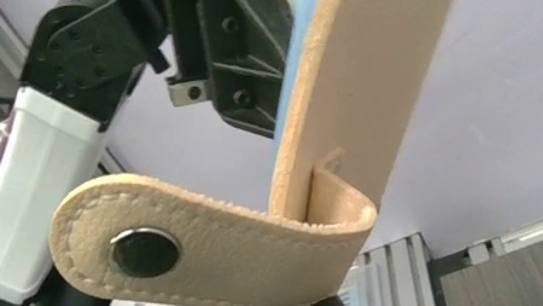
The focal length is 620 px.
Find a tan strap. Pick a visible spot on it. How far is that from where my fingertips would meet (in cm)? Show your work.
Where the fingertips would meet: pixel (269, 277), depth ~ 14.9 cm
Tan strap: pixel (262, 265), depth ~ 9.9 cm
Ahead = object depth - fingertip depth = 9.9 - 14.9 = -5.0 cm
Right of the fingertips ~ 0.0 cm
Down from the fingertips ~ -0.8 cm
Total distance = sqrt(ahead**2 + right**2 + down**2) = sqrt((-5.0)**2 + 0.0**2 + (-0.8)**2) = 5.1 cm
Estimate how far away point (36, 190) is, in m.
0.393
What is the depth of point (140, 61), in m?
0.336
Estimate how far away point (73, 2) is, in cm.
32.7
